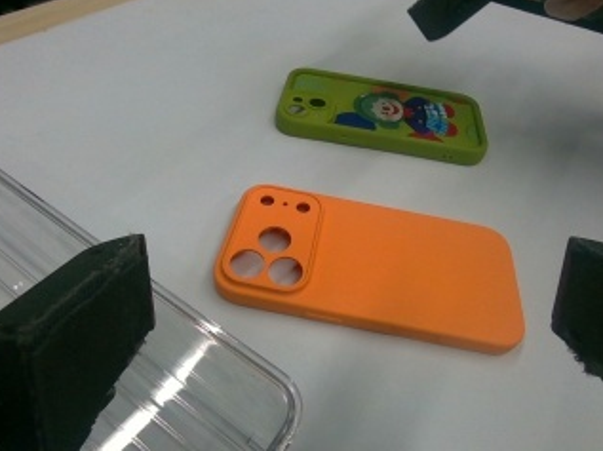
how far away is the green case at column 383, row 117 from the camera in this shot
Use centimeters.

approx. 30.2 centimeters

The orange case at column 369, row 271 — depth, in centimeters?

approx. 21.0 centimeters

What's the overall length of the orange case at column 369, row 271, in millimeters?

approx. 153 millimeters

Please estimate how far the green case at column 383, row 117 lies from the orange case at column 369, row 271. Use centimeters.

approx. 14.0 centimeters

